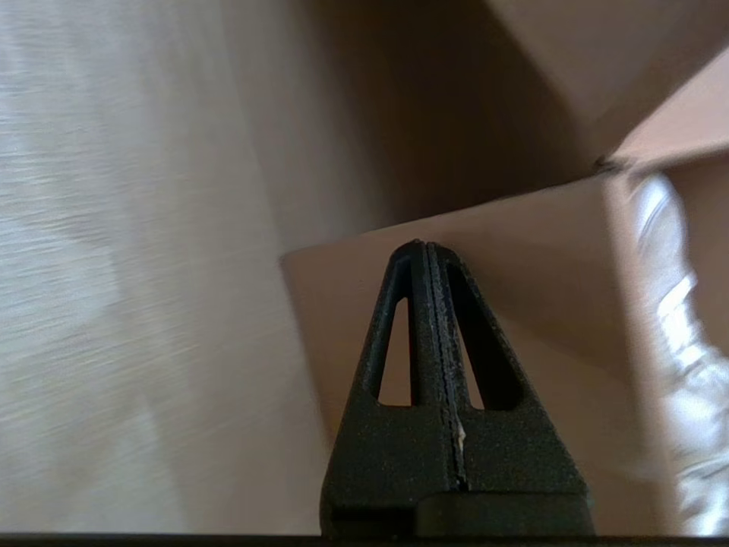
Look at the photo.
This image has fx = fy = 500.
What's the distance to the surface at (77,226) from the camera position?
0.169 metres.
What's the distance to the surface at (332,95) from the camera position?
0.260 metres.
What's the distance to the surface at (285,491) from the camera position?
0.200 metres.
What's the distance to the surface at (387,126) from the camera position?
0.285 metres.
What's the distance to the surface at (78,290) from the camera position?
0.166 metres.
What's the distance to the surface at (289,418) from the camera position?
0.208 metres.
